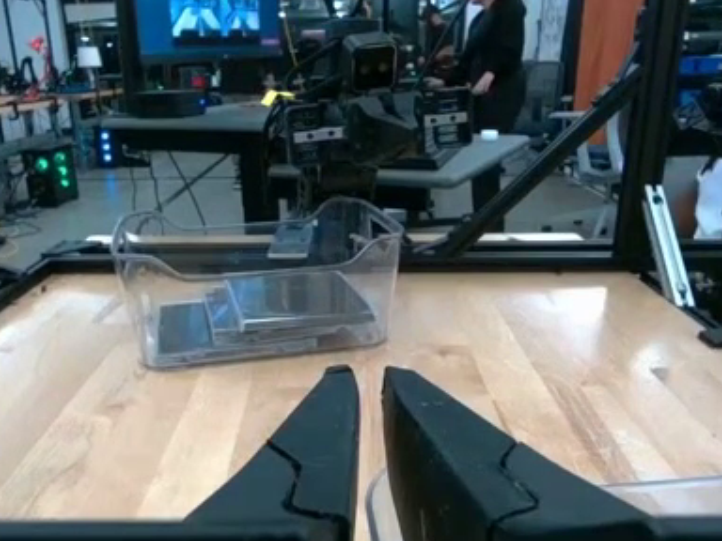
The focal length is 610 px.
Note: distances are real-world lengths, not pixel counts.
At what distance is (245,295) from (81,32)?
16.056ft

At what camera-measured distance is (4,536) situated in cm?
3.3

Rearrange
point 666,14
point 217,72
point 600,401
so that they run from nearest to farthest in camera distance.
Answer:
point 600,401, point 666,14, point 217,72

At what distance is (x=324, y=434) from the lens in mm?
77

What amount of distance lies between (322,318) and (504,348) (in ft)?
0.554

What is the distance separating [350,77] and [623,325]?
1.162 feet

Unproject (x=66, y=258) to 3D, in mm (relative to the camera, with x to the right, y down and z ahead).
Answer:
(-383, -16, 760)

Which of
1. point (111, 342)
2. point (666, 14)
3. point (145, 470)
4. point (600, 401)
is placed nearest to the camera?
point (145, 470)

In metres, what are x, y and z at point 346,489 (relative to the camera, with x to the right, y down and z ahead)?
(-0.002, 0.023, 0.064)

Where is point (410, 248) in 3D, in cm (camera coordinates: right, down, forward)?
(6.0, -2.7, 77.5)

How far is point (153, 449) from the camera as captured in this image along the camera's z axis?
411 mm

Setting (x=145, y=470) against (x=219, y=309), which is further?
(x=219, y=309)

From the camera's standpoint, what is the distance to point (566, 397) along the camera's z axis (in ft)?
1.584

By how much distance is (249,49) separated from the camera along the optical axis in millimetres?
1470

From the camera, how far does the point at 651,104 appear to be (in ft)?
2.357

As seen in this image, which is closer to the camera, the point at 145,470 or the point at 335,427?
the point at 335,427

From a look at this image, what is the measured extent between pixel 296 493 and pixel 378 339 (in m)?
0.499

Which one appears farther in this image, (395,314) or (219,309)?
(395,314)

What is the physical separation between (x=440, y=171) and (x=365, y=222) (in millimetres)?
494

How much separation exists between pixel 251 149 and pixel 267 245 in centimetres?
57.9

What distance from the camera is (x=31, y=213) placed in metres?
3.939

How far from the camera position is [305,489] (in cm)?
6.3

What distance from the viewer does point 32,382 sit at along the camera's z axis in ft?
1.625
